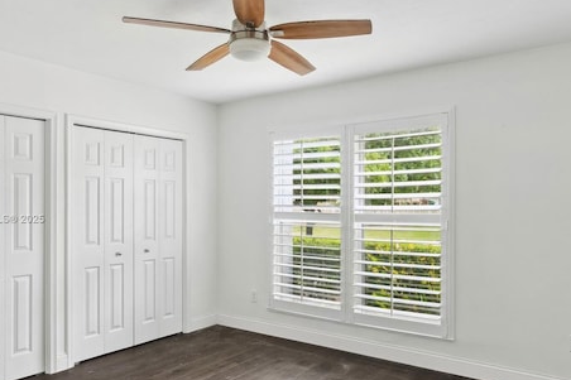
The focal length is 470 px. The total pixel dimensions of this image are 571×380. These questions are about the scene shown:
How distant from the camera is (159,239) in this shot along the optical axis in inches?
189

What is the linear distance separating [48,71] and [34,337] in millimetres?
2185

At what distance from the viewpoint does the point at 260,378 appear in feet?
12.1

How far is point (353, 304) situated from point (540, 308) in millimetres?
1560

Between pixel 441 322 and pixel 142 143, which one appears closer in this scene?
pixel 441 322

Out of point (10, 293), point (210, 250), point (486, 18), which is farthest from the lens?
point (210, 250)

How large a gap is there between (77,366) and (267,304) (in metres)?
1.91

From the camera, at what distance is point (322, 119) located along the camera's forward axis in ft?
15.2

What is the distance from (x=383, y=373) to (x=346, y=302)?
772mm

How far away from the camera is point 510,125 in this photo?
3636 mm

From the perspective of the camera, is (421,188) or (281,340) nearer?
(421,188)

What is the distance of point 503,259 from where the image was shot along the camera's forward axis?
3620 millimetres

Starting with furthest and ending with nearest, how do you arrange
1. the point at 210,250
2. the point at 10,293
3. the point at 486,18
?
1. the point at 210,250
2. the point at 10,293
3. the point at 486,18

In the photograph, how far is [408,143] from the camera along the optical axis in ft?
13.2

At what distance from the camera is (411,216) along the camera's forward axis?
3998mm

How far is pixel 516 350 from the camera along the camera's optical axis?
3.52 metres

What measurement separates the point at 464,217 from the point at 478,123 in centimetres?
77

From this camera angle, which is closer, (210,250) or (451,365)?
(451,365)

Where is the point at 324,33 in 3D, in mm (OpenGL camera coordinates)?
(211, 854, -2622)

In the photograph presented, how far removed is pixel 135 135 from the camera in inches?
181

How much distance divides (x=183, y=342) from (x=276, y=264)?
4.02 feet

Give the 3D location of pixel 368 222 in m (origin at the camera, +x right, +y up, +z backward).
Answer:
(0.75, -0.30, -4.23)

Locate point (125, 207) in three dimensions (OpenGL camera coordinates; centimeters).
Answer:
(-153, -17, -448)
